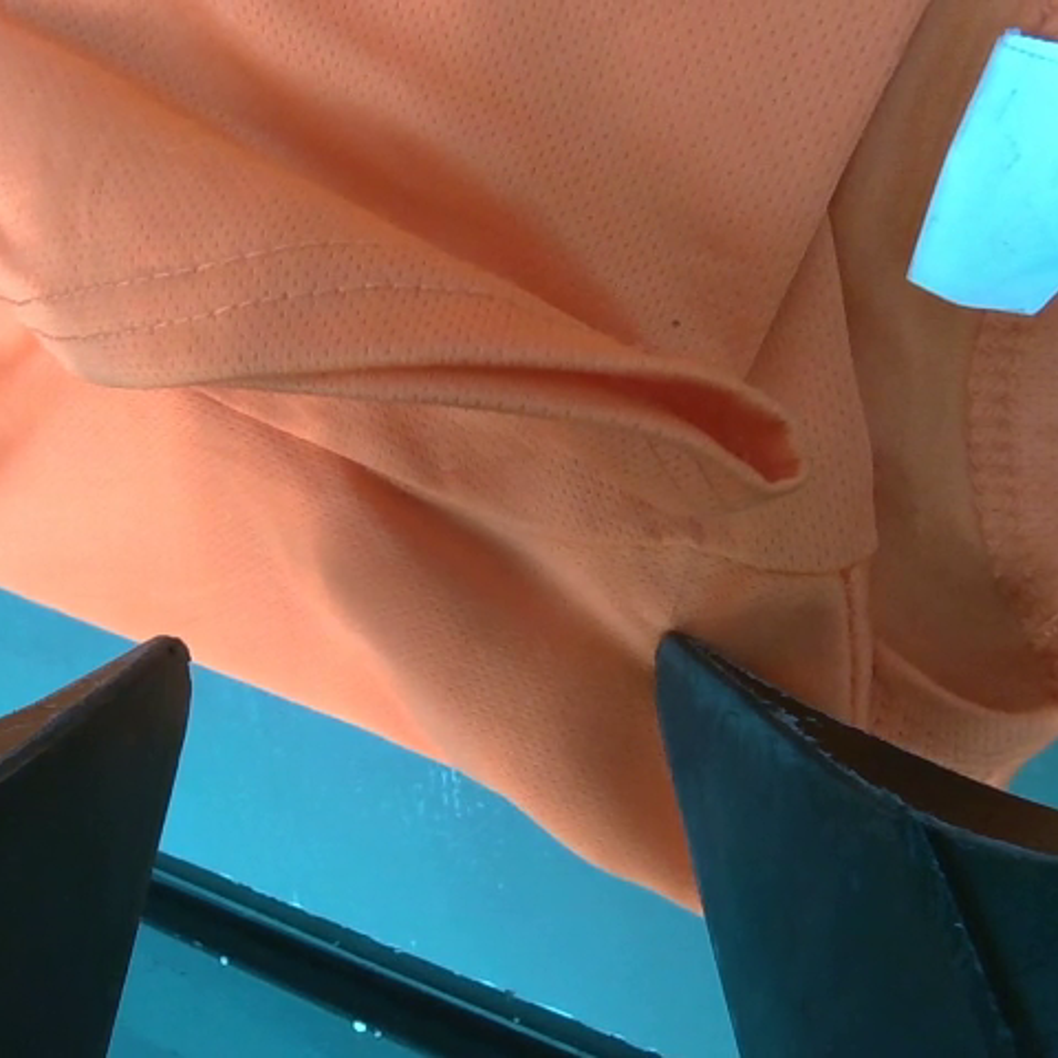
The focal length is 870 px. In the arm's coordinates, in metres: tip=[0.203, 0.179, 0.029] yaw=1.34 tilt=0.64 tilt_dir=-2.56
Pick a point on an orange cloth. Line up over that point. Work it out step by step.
Orange cloth: pixel (424, 353)
Where the gripper would land: (423, 653)
Error right in the image ≈ 0.009 m
Error up in the image ≈ 0.057 m
Image right, in the arm's axes = (cos(yaw), sin(yaw)) = (cos(1.34), sin(1.34)) = (0.229, 0.973)
Image up, in the arm's axes = (-sin(yaw), cos(yaw)) = (-0.973, 0.229)
Move = error right × image right + error up × image up = 0.009 × (0.229, 0.973) + 0.057 × (-0.973, 0.229) = (-0.053, 0.022) m
Target = tip + move = (0.203, 0.179) + (-0.053, 0.022) = (0.150, 0.201) m
Distance to move = √((-0.053)² + 0.022²) = 0.057 m
Lined up already (within 0.02 m)? 0.057 ≥ 0.02, so no
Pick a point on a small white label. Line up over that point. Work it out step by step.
Small white label: pixel (1050, 153)
Where the gripper would land: (423, 653)
Error right in the image ≈ 0.072 m
Error up in the image ≈ 0.081 m
Image right, in the arm's axes = (cos(yaw), sin(yaw)) = (cos(1.34), sin(1.34)) = (0.229, 0.973)
Image up, in the arm's axes = (-sin(yaw), cos(yaw)) = (-0.973, 0.229)
Move = error right × image right + error up × image up = 0.072 × (0.229, 0.973) + 0.081 × (-0.973, 0.229) = (-0.062, 0.089) m
Target = tip + move = (0.203, 0.179) + (-0.062, 0.089) = (0.141, 0.268) m
Distance to move = √((-0.062)² + 0.089²) = 0.108 m
Lined up already (within 0.02 m)? 0.108 ≥ 0.02, so no
